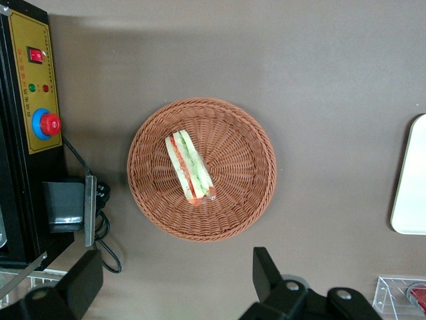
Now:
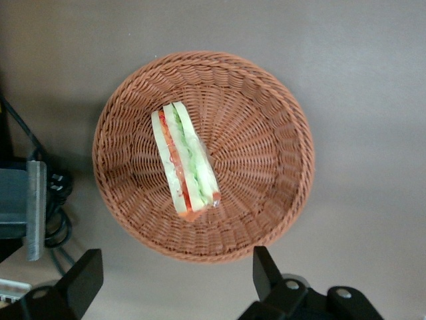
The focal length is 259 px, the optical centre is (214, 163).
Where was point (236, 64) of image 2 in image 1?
[218, 104]
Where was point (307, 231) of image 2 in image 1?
[282, 214]
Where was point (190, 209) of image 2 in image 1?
[195, 197]
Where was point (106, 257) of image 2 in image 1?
[134, 247]
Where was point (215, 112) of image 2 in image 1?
[208, 134]
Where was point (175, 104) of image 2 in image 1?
[180, 131]
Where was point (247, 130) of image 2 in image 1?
[230, 145]
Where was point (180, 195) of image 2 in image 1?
[188, 189]
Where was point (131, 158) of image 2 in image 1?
[152, 170]
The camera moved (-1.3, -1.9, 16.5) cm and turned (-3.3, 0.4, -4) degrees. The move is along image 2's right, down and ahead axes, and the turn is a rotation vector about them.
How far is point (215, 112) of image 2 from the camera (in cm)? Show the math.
Same point in image 1: (208, 134)
Lens distortion: small
With the camera's turn undone = (208, 134) rotated by (3.3, -0.4, 4) degrees = (209, 118)
Disparity in x = 209 - 215 = -6 px, too small to triangulate
Depth by eye ≈ 35.6 cm
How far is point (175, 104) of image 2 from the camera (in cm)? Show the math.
Same point in image 1: (180, 131)
Lens distortion: small
With the camera's turn undone = (180, 131) rotated by (3.3, -0.4, 4) degrees = (181, 113)
Disparity in y = 113 - 104 = 9 px, too small to triangulate
Depth by eye ≈ 33.7 cm
